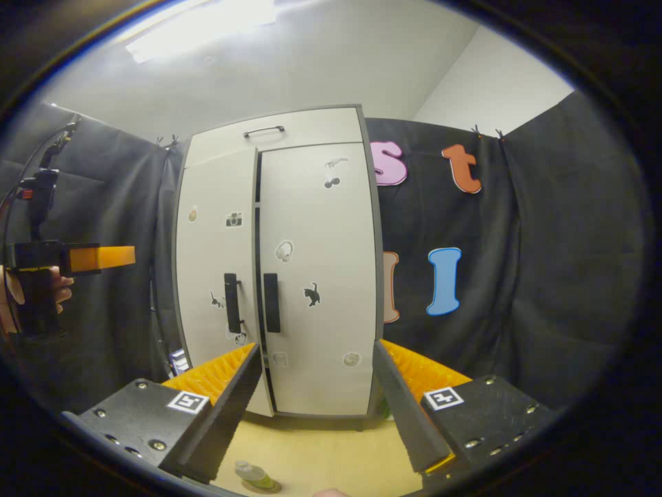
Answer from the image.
1. How far into the scene is pixel x=185, y=237, counting from the camera? Tell me briefly.
Estimated at 47.1 centimetres.
2. Is pixel x=385, y=336 or pixel x=274, y=337 the nearer one? Answer in a sentence.
Pixel x=274, y=337 is nearer the lens.
3. Estimate how far from the lens the cabinet at x=278, y=131 is. Answer in a sentence.
The cabinet at x=278, y=131 sits about 50.7 centimetres away.
4. What's the distance from my viewpoint to pixel x=318, y=123? Tell me briefly.
Roughly 50.5 centimetres.
5. Please tell me the depth of pixel x=236, y=160 as seen from the camera. Tell me briefly.
Around 46.3 centimetres.
6. Depth of pixel x=267, y=270 from the viewer? Answer in a sentence.
It's 47.7 centimetres away.
